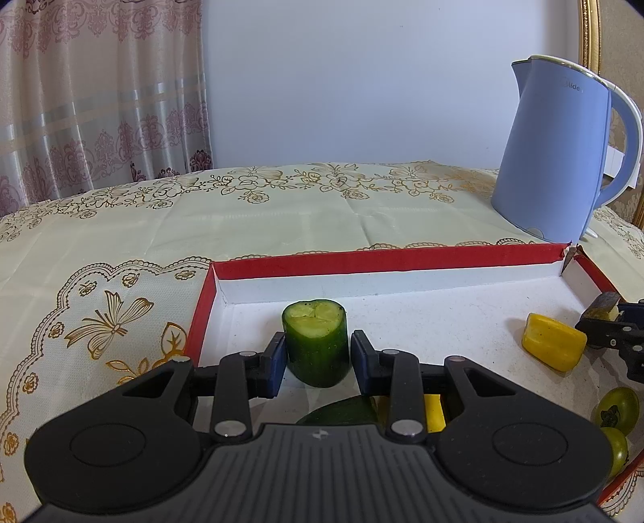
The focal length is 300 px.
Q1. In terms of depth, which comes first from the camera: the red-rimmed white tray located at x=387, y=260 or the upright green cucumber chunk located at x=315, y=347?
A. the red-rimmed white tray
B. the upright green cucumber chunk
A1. B

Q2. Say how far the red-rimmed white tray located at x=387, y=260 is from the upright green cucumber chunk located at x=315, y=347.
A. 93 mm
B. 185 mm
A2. A

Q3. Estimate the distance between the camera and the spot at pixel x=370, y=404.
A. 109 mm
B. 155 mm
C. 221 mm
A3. A

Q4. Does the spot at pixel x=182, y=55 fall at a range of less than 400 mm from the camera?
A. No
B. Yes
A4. A

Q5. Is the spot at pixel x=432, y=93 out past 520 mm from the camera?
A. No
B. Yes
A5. B

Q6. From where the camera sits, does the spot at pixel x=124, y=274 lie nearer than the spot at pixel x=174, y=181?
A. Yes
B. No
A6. A

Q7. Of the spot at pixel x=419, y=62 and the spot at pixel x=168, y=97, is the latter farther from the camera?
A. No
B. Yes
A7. B

